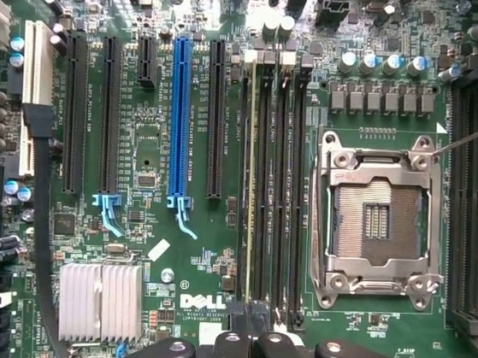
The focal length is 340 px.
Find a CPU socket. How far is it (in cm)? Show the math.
Location: (375, 211)
Opposite edges: (376, 149), (376, 294)
Span in the image = 294 - 149 = 145 px
True span: about 8.3 cm
Depth = focal length * true span / span in the image = 340 * 8.3 / 145 = 19.5 cm
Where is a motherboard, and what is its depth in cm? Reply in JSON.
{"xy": [296, 165], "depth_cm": 19.5}
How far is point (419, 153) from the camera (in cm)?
19.4
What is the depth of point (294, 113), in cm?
19.6
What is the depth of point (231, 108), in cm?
19.7
